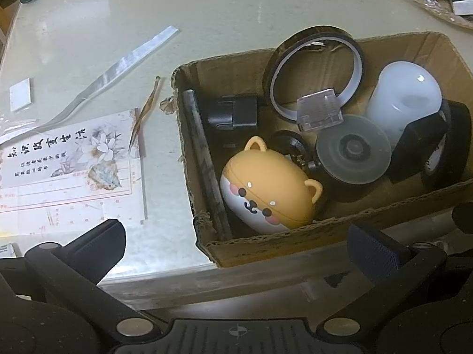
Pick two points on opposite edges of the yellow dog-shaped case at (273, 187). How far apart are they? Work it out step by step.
Actual size ≈ 5.2 cm
Opposite edges: (244, 222), (294, 162)
Size in the image = √((294 - 244)² + (222 - 162)²) = 78 px
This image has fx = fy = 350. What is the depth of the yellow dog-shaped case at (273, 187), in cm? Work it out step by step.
Depth = focal length × actual size / size in the image = 350 × 5.2 / 78 = 23.3 cm
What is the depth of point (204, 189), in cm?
23.3
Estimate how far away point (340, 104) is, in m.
0.294
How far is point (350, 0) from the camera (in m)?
0.384
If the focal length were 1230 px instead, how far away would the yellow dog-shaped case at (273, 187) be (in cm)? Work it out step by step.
Depth = focal length × actual size / size in the image = 1230 × 5.2 / 78 = 82.0 cm
